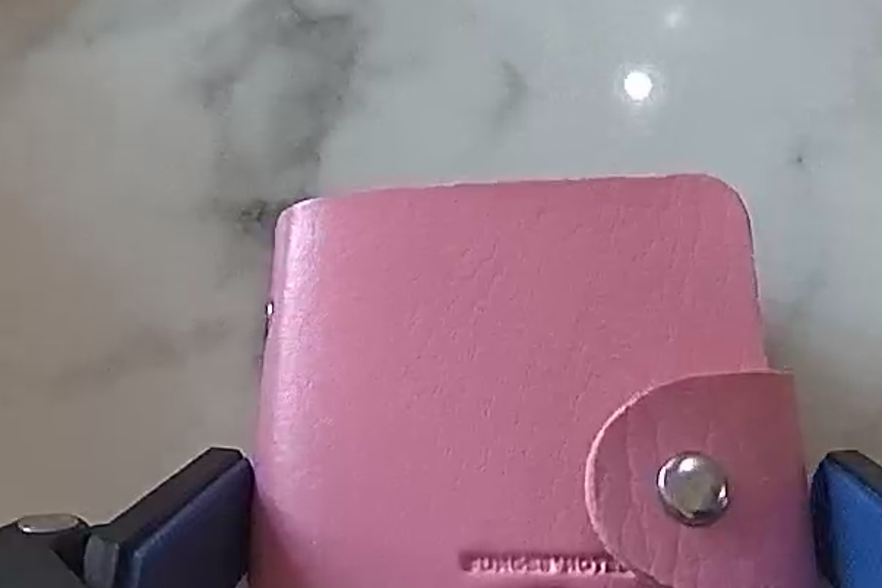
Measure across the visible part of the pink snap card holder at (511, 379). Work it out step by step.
True size ≈ 7.1 cm
Edge pixels: (253, 500), (808, 481)
Size in pixels = √((808 − 253)² + (500 − 481)²) = 555 px
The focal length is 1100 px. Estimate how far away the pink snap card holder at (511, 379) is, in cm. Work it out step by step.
Depth = focal length × true size ÷ size in pixels = 1100 × 7.1 ÷ 555 = 14.1 cm
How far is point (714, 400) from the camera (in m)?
0.14
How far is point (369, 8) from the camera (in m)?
0.21
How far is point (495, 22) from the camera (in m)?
0.21
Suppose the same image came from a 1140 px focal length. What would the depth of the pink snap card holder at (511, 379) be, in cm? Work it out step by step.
Depth = focal length × true size ÷ size in pixels = 1140 × 7.1 ÷ 555 = 14.6 cm
